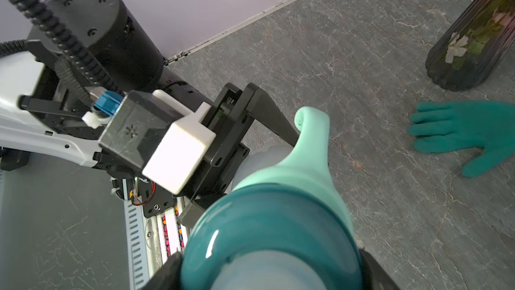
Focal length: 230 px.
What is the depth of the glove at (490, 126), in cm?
38.1
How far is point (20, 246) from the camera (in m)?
0.526
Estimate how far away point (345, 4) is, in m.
0.552
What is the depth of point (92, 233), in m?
0.500
